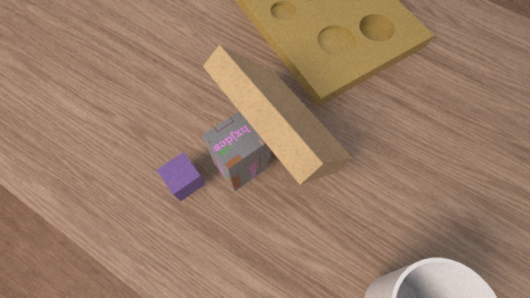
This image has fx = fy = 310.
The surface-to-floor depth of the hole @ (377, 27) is 2.0 cm.
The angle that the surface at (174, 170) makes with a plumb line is 90 deg.
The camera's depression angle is 68 deg.
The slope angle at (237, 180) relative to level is 90 deg.
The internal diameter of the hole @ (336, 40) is 5.1 cm.
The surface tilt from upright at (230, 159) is 90 deg.
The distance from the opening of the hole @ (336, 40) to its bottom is 0.7 cm.
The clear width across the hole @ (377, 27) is 4.8 cm.
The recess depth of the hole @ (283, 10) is 0.8 cm.
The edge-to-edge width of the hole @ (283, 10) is 3.6 cm.
